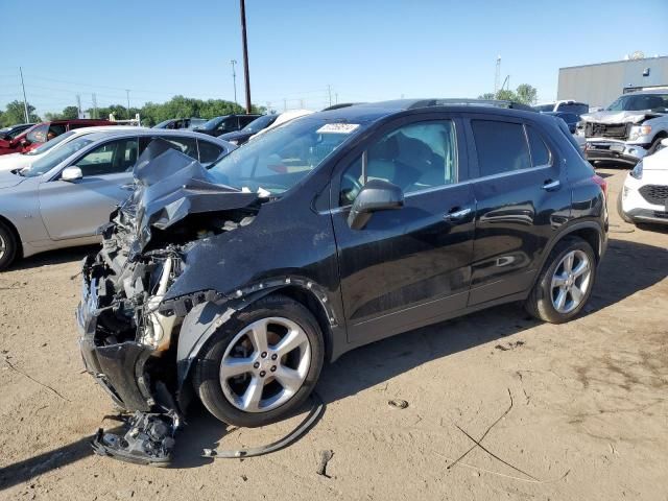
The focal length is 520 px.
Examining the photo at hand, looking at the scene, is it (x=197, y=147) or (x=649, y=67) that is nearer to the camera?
(x=197, y=147)

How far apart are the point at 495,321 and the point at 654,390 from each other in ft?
4.51

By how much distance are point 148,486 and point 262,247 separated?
52.8 inches

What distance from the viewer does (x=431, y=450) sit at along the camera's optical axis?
2.89m

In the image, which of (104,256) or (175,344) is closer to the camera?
(175,344)

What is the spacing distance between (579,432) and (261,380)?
188 centimetres

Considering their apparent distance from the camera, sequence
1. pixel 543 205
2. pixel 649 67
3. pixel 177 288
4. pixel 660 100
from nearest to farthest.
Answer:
pixel 177 288
pixel 543 205
pixel 660 100
pixel 649 67

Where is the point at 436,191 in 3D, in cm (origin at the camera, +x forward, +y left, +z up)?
(360, -71, 41)

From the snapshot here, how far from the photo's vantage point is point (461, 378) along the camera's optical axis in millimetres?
3643

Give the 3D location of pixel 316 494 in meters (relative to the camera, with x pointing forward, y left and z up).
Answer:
(2.56, 0.08, -1.20)

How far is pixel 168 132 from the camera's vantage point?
7434mm

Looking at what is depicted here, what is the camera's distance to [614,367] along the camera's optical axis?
12.5 ft

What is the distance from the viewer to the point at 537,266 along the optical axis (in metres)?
4.21

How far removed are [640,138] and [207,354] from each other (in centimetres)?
1323

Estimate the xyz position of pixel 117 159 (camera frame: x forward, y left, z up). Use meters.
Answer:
(6.82, 2.83, 1.19)

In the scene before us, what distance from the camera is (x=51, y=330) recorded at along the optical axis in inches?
175

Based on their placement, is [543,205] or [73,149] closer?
[543,205]

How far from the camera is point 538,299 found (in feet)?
14.4

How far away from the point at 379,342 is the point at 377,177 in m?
1.44

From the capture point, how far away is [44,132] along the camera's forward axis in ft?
50.9

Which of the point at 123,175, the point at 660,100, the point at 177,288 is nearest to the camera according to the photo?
the point at 177,288

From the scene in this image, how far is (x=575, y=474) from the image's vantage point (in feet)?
8.87

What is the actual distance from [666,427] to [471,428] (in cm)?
116
